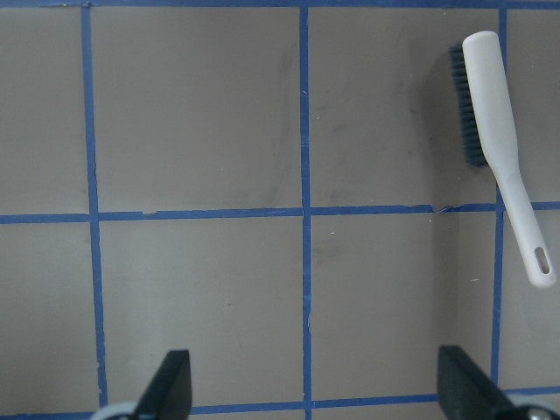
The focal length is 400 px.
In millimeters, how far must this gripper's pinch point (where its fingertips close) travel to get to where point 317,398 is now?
385

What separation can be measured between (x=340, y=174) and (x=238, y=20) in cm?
21.1

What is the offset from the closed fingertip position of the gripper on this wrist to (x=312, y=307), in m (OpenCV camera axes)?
(0.023, 0.062, 0.331)

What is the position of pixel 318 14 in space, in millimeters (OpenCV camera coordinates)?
(38, -221, 463)

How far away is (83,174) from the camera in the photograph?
46.1 cm

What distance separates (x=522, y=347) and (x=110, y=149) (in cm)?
56.0

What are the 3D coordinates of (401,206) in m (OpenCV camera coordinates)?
(0.140, 0.000, 0.488)

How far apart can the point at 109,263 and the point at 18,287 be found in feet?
0.354

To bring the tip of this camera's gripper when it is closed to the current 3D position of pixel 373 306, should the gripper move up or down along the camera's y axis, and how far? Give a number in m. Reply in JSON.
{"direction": "down", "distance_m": 0.062}

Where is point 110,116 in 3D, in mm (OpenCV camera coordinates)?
(-198, -103, 458)

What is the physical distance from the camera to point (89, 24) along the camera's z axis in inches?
17.63

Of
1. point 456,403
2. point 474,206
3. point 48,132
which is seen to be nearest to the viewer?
point 456,403

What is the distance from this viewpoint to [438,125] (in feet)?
1.583

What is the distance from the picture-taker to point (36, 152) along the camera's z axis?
45.5cm

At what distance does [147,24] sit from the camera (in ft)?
1.484

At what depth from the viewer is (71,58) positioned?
450mm

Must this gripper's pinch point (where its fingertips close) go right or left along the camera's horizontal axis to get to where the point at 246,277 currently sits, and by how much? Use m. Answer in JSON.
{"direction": "left", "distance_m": 0.057}

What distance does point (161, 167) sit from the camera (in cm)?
46.6

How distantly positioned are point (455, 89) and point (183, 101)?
319mm

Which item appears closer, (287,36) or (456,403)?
(456,403)

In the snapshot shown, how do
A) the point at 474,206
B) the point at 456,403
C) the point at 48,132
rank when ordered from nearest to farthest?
the point at 456,403 → the point at 48,132 → the point at 474,206

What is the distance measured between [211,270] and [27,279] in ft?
0.693

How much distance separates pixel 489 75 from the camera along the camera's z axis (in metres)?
0.428

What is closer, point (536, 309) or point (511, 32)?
point (511, 32)

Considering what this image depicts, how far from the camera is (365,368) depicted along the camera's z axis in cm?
50.1

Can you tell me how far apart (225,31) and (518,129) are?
0.367 m
